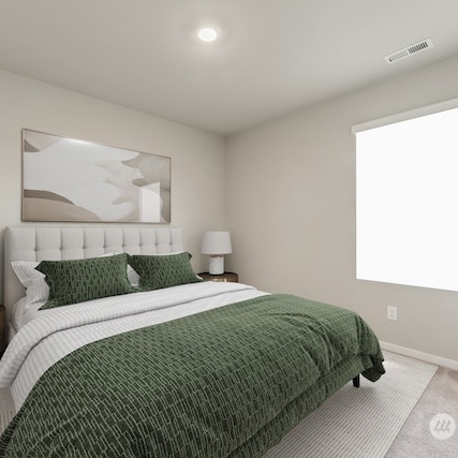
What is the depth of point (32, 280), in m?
2.447
